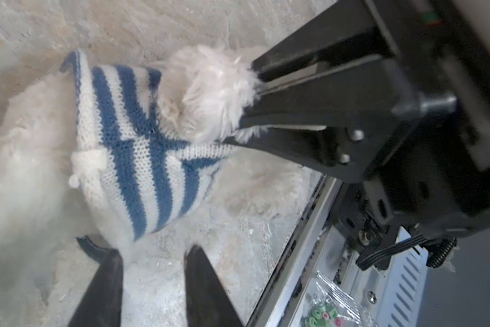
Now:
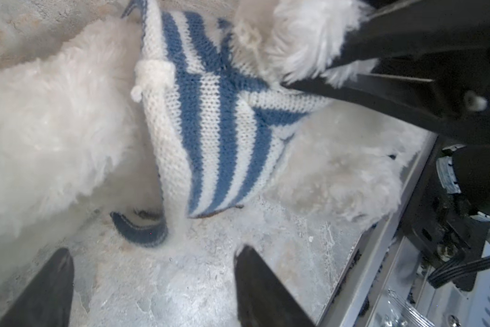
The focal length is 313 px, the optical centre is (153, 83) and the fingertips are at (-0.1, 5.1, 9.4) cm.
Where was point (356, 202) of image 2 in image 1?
[272, 207]
